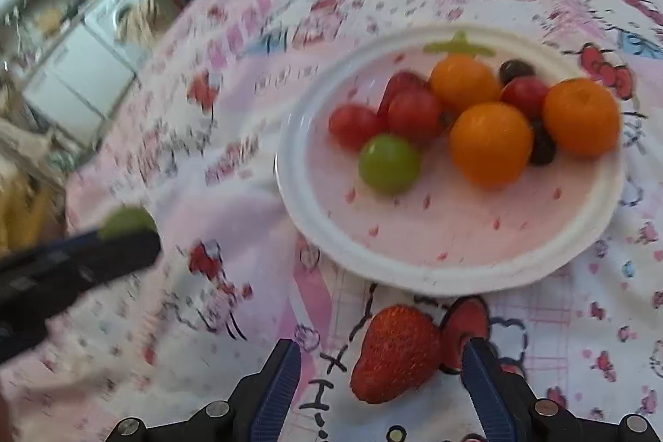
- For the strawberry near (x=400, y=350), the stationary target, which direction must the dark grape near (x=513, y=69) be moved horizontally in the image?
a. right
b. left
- b
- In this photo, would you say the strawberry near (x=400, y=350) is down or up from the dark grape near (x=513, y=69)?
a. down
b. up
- a
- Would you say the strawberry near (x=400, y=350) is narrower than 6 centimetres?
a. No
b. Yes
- b
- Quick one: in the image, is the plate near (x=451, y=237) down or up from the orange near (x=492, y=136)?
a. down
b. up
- a
